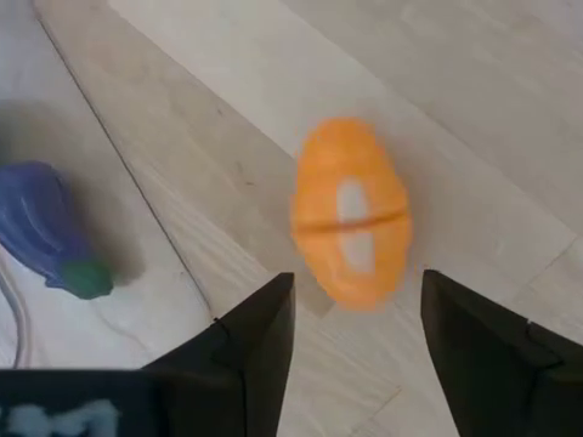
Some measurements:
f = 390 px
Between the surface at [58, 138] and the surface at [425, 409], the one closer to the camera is the surface at [425, 409].
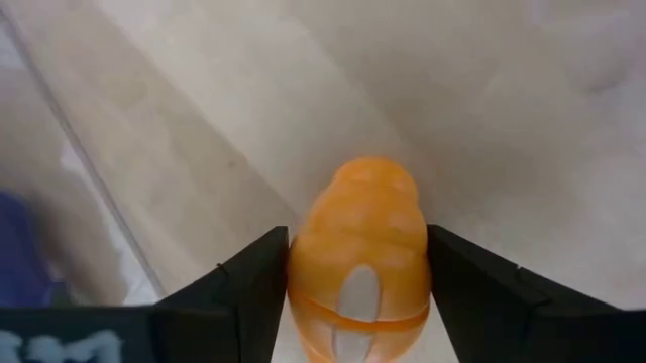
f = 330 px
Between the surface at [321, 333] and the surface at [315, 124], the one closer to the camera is the surface at [321, 333].
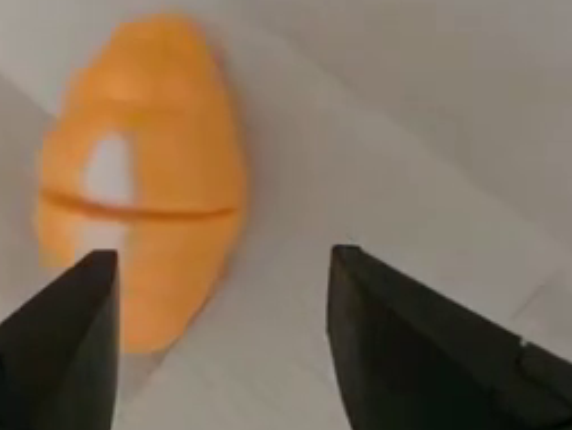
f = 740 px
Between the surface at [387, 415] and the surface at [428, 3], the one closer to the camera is the surface at [387, 415].
